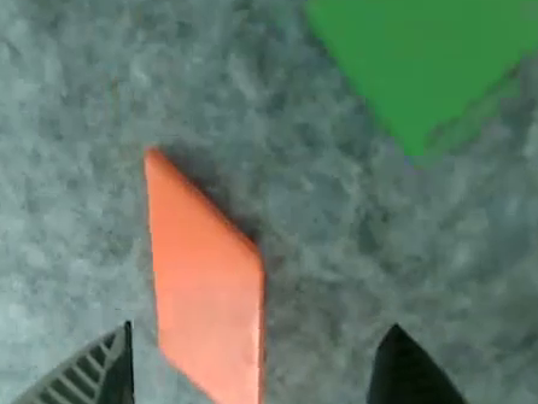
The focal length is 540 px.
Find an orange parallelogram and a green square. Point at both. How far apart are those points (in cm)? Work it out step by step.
Orange parallelogram: pixel (206, 296), depth ≈ 13.6 cm
Green square: pixel (426, 47), depth ≈ 11.3 cm
Difference across the image ≈ 6.9 cm
Depth difference = 13.6 - 11.3 = 2.3 cm
Straight-line distance = √(difference across the image² + depth difference²) = √(6.9² + 2.3²) = 7.3 cm
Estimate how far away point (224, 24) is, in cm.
11.8
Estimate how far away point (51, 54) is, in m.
0.12
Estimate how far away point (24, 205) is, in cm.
13.2
